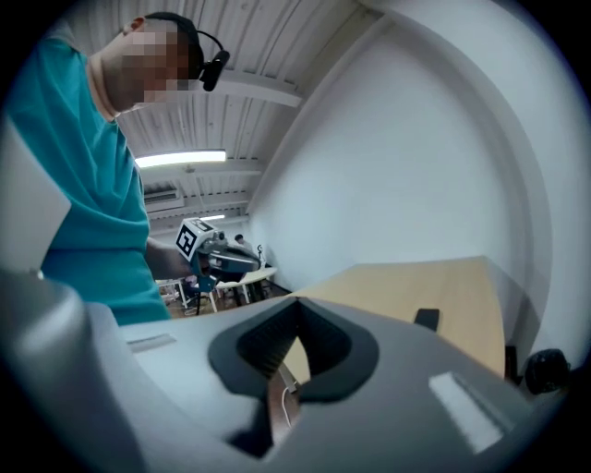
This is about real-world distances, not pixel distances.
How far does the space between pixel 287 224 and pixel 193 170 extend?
5.504 feet

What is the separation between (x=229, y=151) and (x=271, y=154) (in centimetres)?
79.0

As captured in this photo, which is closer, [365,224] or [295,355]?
[295,355]

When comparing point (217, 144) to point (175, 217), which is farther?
point (175, 217)

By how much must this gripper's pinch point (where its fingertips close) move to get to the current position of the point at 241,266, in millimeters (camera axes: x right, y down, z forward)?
(-102, 13, 157)

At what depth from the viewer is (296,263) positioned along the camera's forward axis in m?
2.30

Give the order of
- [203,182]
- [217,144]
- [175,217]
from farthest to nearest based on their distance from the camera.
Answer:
[175,217]
[203,182]
[217,144]

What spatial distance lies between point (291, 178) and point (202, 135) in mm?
1542

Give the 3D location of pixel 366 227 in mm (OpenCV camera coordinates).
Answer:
(590, -48, 1104)

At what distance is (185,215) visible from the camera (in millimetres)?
4256

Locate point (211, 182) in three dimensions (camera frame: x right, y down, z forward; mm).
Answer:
(-2099, -1269, 3056)

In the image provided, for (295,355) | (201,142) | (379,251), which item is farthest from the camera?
(201,142)

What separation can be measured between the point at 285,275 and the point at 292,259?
0.62 m

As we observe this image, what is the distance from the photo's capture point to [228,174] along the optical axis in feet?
7.80

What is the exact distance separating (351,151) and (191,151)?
5.560 ft

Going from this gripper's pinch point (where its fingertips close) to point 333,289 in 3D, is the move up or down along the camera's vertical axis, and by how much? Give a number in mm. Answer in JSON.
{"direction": "down", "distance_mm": 287}

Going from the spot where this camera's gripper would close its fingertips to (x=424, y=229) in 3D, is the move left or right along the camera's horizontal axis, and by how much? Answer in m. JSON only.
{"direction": "right", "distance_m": 0.820}

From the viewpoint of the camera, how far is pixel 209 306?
2.79 m

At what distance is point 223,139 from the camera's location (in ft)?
6.12

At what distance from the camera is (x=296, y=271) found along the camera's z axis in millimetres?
2344

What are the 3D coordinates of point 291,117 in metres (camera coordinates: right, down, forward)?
(-0.062, -1.455, 1.460)

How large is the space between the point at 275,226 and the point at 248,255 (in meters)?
2.54

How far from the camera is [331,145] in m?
1.24

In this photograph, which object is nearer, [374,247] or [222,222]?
[374,247]

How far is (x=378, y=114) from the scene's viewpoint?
2.495ft

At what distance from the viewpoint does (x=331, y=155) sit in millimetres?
1254

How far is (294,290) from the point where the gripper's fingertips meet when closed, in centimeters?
269.9
